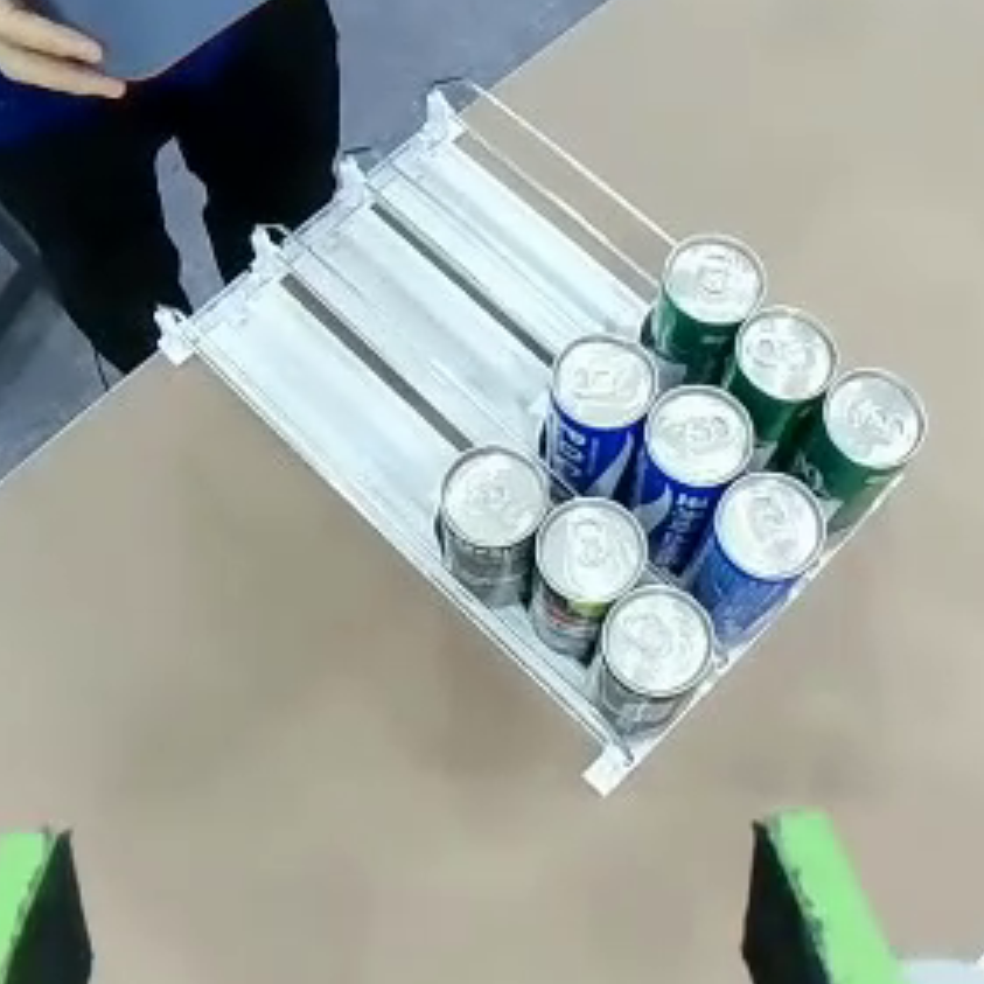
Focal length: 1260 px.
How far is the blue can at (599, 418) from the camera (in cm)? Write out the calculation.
True size ≈ 4.3 cm
Endpoints: (552, 415), (643, 422)
Apparent size = √((643 − 552)² + (422 − 415)²) = 91 px
Distance = focal length × true size / apparent size = 1260 × 4.3 / 91 = 59.5 cm
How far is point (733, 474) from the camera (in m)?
0.570
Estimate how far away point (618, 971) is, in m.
0.622
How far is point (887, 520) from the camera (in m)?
0.705
